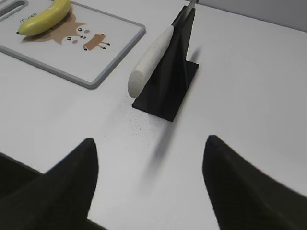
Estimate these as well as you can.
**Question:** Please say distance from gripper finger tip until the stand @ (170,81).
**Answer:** 11.6 in

